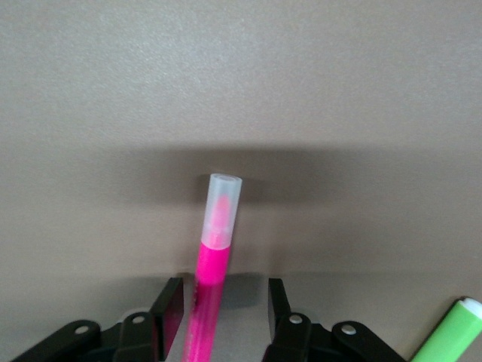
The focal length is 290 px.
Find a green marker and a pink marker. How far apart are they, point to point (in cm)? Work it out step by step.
Green marker: pixel (461, 326), depth ≈ 16.5 cm
Pink marker: pixel (224, 188), depth ≈ 14.0 cm
Offset across the image ≈ 15.5 cm
Depth offset = 16.5 - 14.0 = 2.5 cm
Distance = √(offset across the image² + depth offset²) = √(15.5² + 2.5²) = 15.7 cm
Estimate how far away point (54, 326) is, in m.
0.16
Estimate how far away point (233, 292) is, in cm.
16.3
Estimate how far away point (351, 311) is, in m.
0.17
